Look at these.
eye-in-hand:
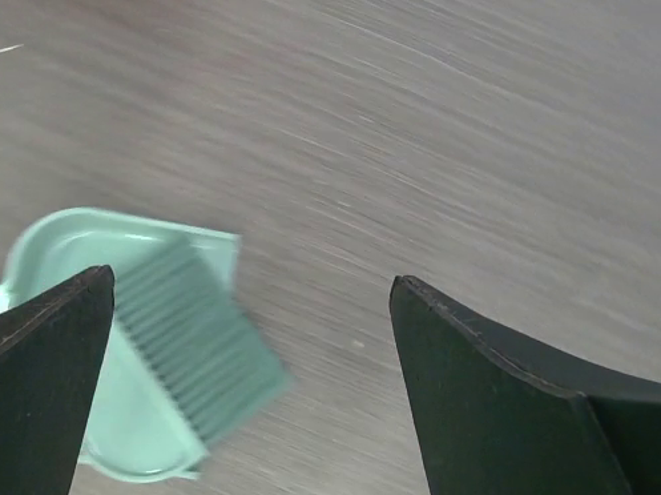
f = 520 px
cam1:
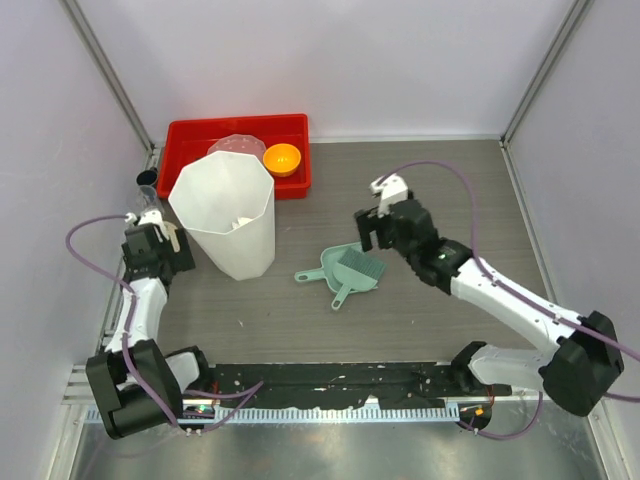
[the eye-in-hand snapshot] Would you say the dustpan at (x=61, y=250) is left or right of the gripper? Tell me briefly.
From what I can see, left.
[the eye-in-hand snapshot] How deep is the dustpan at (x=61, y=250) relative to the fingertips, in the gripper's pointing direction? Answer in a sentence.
That'd be 11.1 cm.
